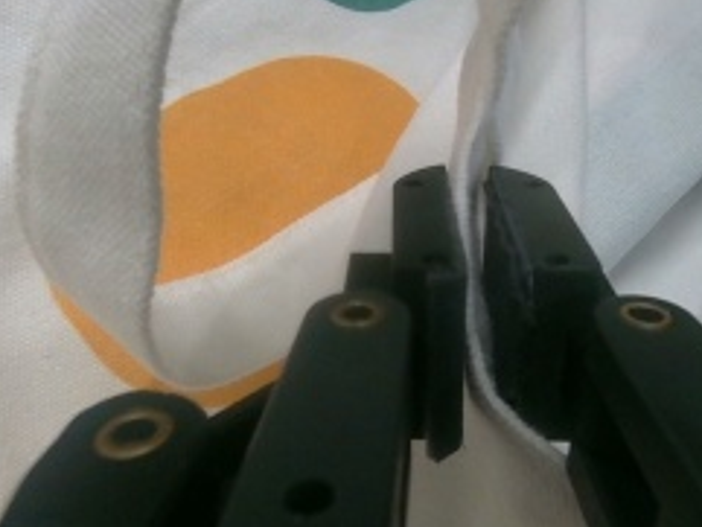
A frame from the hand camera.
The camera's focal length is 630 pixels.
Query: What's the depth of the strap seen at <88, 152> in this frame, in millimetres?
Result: Roughly 86 millimetres.
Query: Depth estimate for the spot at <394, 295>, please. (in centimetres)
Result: Approximately 8.8 centimetres.
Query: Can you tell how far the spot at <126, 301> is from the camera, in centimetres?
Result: Looks like 9.8 centimetres.
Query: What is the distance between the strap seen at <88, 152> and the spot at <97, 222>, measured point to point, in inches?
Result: Somewhere around 0.4 inches.
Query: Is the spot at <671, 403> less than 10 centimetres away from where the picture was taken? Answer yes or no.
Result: yes
